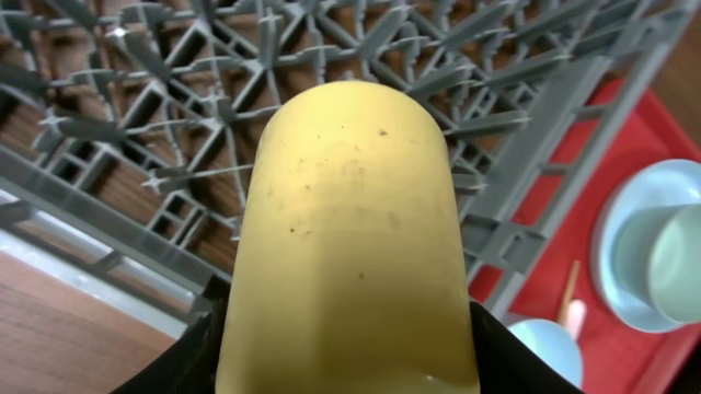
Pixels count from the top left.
What's the depth of the surface at (310,112) in this frame (centimetres)? Digits only.
10.2

Compute the depth of the surface at (346,134) in camera coordinates. I need it in centimetres. Digits only.
9.3

Tell me the distance from the camera to the surface at (397,187). I need it in centimetres. Digits only.
8.6

Compute the depth of the surface at (458,362) in camera coordinates. I need it in centimetres. Digits only.
7.6

Compute the depth of the surface at (280,111) in camera coordinates. I need it in centimetres. Digits only.
11.3

Give an estimate of the distance between the surface at (346,134) and the surface at (310,112). I need it in centimetres. Digits only.
1.6

I need to know if the surface at (102,124) is closer than 50 centimeters to the camera.
Yes

